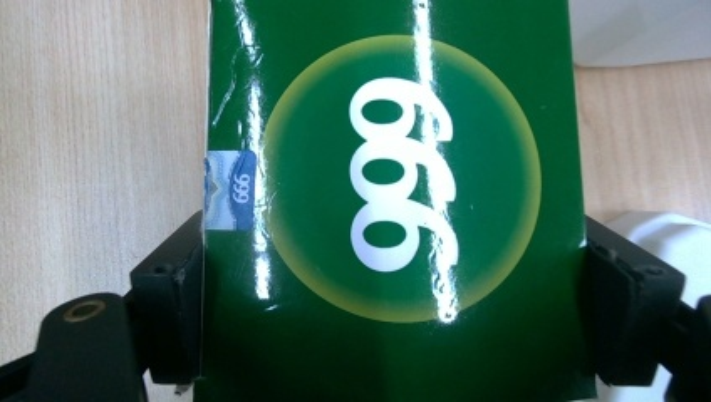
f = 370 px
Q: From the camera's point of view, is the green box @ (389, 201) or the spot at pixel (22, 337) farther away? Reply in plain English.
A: Seen from the camera, of the spot at pixel (22, 337) and the green box @ (389, 201) the further one is the spot at pixel (22, 337).
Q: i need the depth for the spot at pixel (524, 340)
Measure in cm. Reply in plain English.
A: The spot at pixel (524, 340) has a depth from the camera of 7.4cm.
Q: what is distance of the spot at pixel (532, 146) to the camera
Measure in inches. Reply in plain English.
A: Seen from the camera, the spot at pixel (532, 146) lies at a depth of 3.0in.
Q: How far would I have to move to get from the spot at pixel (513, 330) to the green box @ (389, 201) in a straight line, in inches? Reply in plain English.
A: A string stretched from the spot at pixel (513, 330) to the green box @ (389, 201) would measure 1.4in.
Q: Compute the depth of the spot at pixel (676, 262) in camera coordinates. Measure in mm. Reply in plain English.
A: Seen from the camera, the spot at pixel (676, 262) lies at a depth of 136mm.
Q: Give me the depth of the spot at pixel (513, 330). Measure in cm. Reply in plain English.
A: The distance from the camera to the spot at pixel (513, 330) is 7.4cm.
